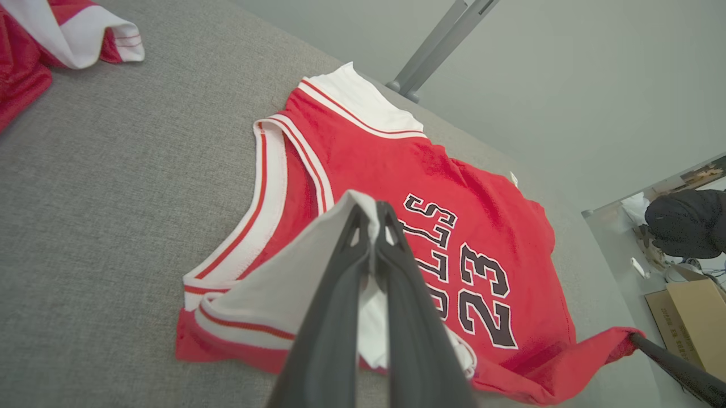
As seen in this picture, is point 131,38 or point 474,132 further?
point 474,132

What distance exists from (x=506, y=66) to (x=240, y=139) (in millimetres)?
705

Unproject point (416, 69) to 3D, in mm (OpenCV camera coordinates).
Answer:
(136, -315, 692)

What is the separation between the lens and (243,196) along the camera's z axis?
0.20 m

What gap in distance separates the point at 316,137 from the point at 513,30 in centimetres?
61.4

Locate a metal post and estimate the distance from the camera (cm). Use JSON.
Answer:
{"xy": [436, 45], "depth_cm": 64.0}

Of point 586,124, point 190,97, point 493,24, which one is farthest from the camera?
point 586,124

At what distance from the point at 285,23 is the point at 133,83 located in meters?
0.49

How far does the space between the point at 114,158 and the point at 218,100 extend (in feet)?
0.30

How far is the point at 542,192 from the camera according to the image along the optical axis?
54.3cm

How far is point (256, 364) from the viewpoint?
6.19 inches

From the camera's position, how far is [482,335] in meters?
0.25

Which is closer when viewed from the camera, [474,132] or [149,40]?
[149,40]

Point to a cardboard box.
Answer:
(692, 317)

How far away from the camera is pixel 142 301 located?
14.5 centimetres

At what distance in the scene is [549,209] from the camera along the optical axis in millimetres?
513

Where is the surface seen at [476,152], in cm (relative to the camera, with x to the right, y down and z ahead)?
(19.2, -7.2, 46.2)

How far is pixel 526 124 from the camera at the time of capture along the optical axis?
2.719 feet

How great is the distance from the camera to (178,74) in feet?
0.73
